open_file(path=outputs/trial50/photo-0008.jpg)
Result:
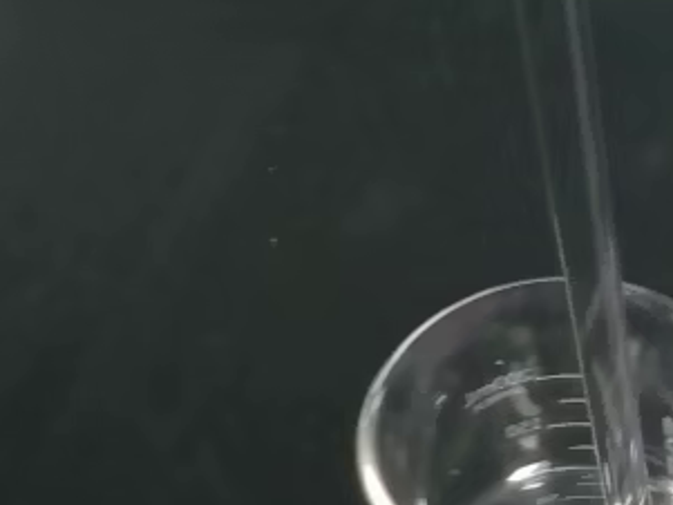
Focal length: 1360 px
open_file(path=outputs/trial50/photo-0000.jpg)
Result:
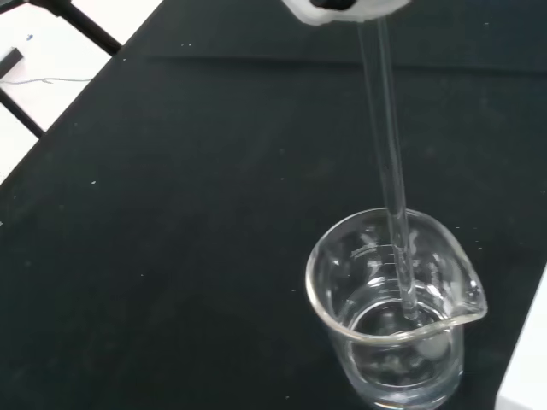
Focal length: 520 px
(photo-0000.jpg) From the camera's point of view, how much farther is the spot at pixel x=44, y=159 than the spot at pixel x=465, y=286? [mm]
Approximately 294 millimeters.
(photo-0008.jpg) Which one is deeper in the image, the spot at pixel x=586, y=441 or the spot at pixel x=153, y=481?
The spot at pixel x=153, y=481.
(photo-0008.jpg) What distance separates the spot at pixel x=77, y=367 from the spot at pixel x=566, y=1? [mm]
Approximately 204 millimeters.
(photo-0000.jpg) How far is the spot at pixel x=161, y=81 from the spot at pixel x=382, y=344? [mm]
Approximately 415 millimeters.
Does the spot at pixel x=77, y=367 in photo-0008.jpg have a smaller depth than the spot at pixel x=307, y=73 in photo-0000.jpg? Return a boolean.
True
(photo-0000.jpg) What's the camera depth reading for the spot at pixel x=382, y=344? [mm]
Approximately 209 millimeters.
